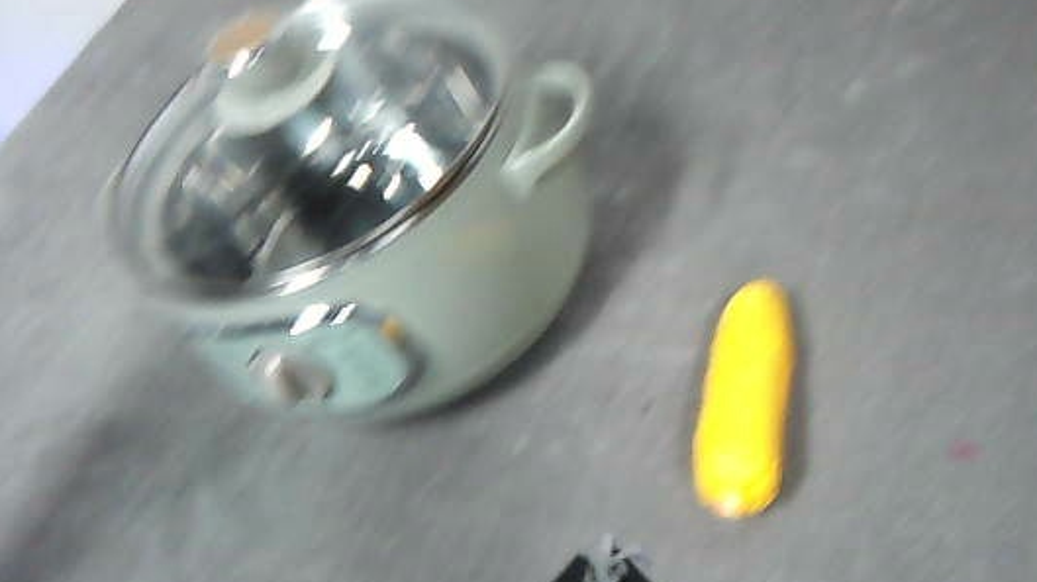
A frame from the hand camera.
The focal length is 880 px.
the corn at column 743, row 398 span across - 0.045 meters
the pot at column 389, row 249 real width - 0.256 meters
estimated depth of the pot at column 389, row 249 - 0.408 meters
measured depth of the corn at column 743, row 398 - 0.420 meters
